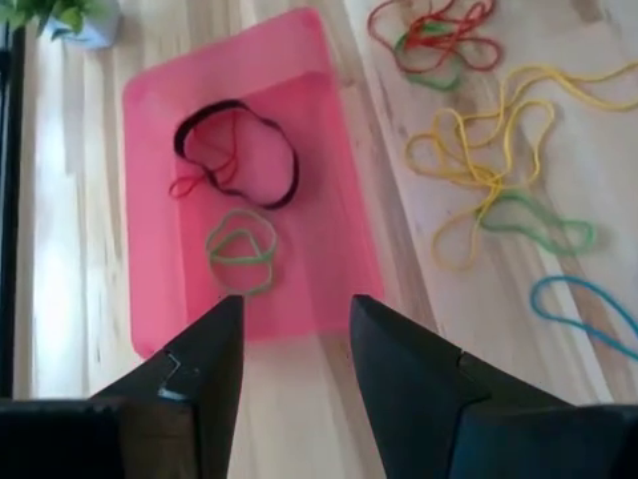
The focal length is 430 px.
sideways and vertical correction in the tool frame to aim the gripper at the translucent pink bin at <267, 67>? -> Go 1.0 cm left and 7.3 cm up.
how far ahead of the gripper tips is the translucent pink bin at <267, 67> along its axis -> It's 33.4 cm.
